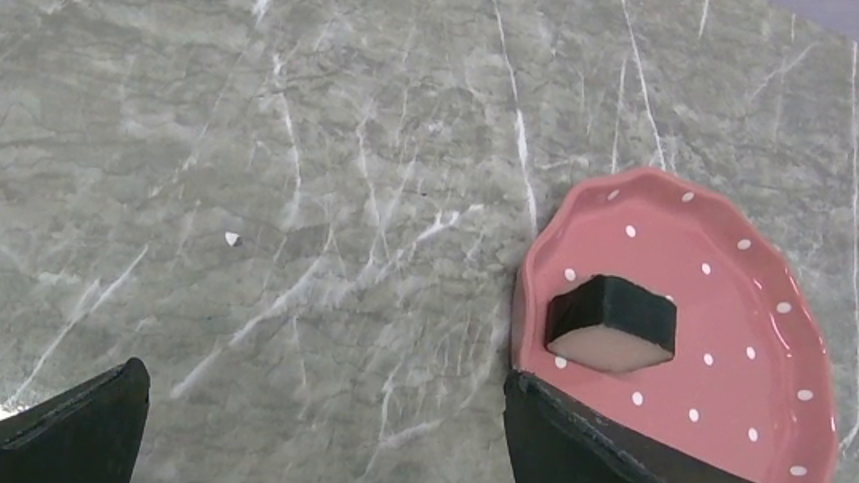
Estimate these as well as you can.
To be level with the pink dotted plate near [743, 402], the gripper must still advance 86 millimeters.
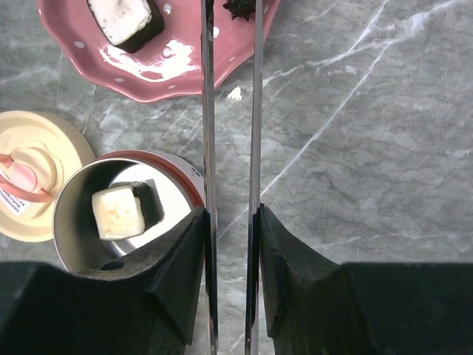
To be level with the pink dotted plate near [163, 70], the gripper must still advance 131 millimeters.
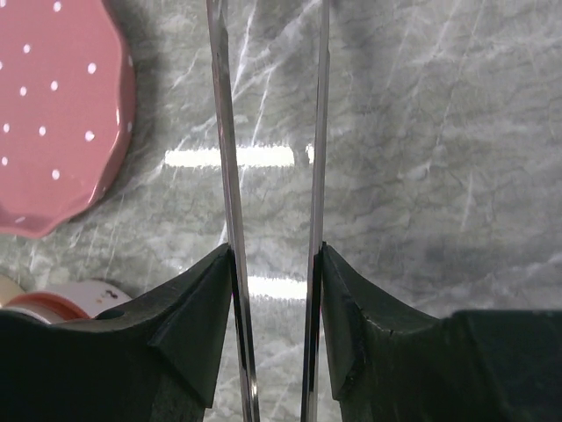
To be level with the pink dotted plate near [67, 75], the gripper must still advance 135 millimeters.
